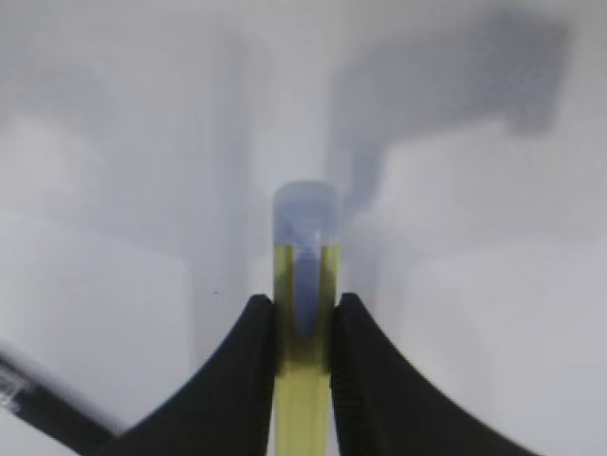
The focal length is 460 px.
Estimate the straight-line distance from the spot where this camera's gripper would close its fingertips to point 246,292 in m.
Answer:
0.04

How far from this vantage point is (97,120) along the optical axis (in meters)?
0.12

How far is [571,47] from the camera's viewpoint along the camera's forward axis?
113mm

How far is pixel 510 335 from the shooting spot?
15.8 centimetres

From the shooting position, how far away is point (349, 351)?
90 millimetres

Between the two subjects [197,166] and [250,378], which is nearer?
[250,378]

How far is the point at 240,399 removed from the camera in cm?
7.4

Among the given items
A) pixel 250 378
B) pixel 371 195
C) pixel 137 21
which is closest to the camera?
pixel 250 378

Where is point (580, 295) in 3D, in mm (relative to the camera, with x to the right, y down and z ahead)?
(88, 27, 149)

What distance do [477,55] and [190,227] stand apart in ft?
0.30

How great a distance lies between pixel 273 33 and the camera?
113mm

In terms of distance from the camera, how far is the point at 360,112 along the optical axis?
12.2 centimetres

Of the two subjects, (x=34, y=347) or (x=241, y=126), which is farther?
(x=34, y=347)

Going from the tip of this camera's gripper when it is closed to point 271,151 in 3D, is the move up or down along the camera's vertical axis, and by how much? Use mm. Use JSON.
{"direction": "up", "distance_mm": 41}

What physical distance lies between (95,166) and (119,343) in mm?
67

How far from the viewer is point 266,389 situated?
9.4 cm

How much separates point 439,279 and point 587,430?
0.314ft

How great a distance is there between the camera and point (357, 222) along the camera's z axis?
0.454 ft

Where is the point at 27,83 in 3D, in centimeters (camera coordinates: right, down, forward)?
(-7.1, -3.2, 12.0)

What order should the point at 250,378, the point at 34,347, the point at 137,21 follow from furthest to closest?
the point at 34,347 → the point at 137,21 → the point at 250,378

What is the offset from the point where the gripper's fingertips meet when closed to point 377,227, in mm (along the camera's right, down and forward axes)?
(23, -20, 18)

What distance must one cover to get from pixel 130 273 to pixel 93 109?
0.05 m

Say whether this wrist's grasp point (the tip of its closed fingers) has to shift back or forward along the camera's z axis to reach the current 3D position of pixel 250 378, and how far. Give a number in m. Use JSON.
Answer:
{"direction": "back", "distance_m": 0.041}

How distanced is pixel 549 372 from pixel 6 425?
0.683ft

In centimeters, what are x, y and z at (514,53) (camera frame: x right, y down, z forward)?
(5.1, -3.8, 11.4)

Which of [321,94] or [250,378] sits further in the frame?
[321,94]
